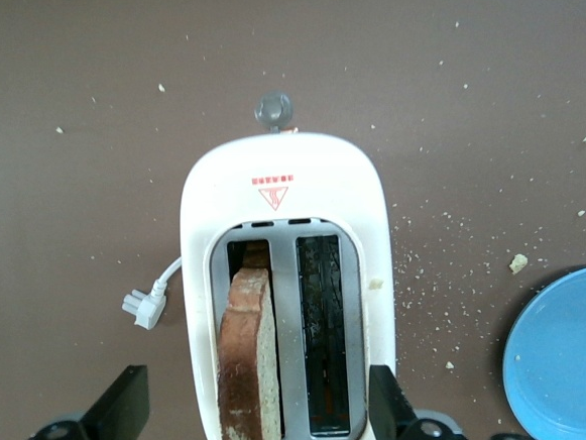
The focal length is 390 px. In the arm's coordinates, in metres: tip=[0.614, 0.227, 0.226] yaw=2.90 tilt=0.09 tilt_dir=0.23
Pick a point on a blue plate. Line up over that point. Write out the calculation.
Blue plate: at (553, 364)
Spot straight below the gripper: (261, 368)
Error right in the picture: about 0.258 m
Error up in the picture: about -0.105 m
Picture right, in the arm's axes = (cos(yaw), sin(yaw)) = (cos(2.90), sin(2.90)) = (-0.971, 0.239)
Picture up, in the arm's axes = (-sin(yaw), cos(yaw)) = (-0.239, -0.971)
Move = error right * picture right + error up * picture up = 0.258 * (-0.971, 0.239) + (-0.105) * (-0.239, -0.971) = (-0.225, 0.164) m
Goal = tip + move = (0.614, 0.227) + (-0.225, 0.164) = (0.389, 0.391) m
Distance to move = sqrt((-0.225)^2 + 0.164^2) = 0.278 m
Already lined up (within 0.02 m)? 0.278 >= 0.02, so no
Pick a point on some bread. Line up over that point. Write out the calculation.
Bread: at (247, 378)
Spot straight below the gripper: (261, 368)
Error right in the picture: about -0.006 m
Error up in the picture: about -0.002 m
Picture right, in the arm's axes = (cos(yaw), sin(yaw)) = (cos(2.90), sin(2.90)) = (-0.971, 0.239)
Picture up, in the arm's axes = (-sin(yaw), cos(yaw)) = (-0.239, -0.971)
Move = error right * picture right + error up * picture up = -0.006 * (-0.971, 0.239) + (-0.002) * (-0.239, -0.971) = (0.006, 0.001) m
Goal = tip + move = (0.614, 0.227) + (0.006, 0.001) = (0.620, 0.228) m
Distance to move = sqrt(0.006^2 + 0.001^2) = 0.006 m
Already lined up (within 0.02 m)? 0.006 < 0.02, so yes
